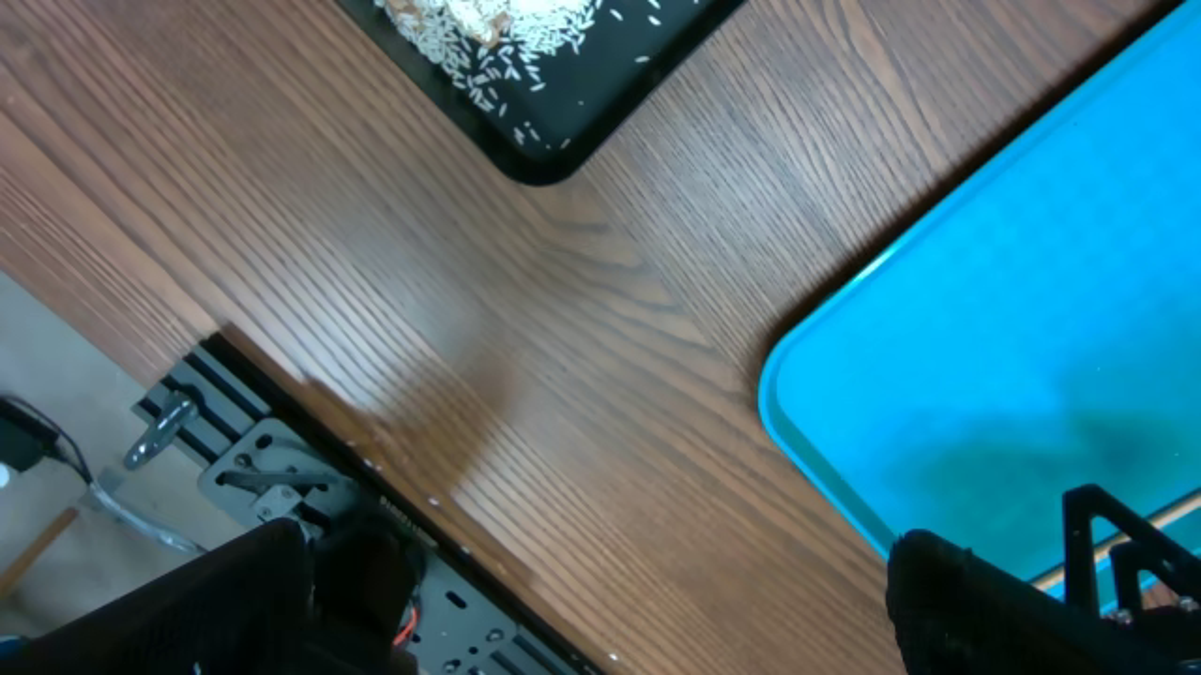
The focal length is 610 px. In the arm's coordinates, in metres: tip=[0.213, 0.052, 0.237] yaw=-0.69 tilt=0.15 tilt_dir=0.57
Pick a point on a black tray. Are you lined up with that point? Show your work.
Black tray: at (597, 83)
Spot straight below the gripper: (582, 257)
Gap right in the image ≈ 0.008 m
Gap up in the image ≈ 0.089 m
Image right, in the arm's axes = (cos(yaw), sin(yaw)) = (cos(-0.69), sin(-0.69)) = (0.771, -0.637)
Image up, in the arm's axes = (-sin(yaw), cos(yaw)) = (0.637, 0.771)
Move = gap right × image right + gap up × image up = 0.008 × (0.771, -0.637) + 0.089 × (0.637, 0.771) = (0.063, 0.064) m
Target = tip + move = (0.213, 0.052) + (0.063, 0.064) = (0.276, 0.116) m
Distance to move = √(0.063² + 0.064²) = 0.090 m
Lined up (within 0.02 m)? 0.090 ≥ 0.02, so no
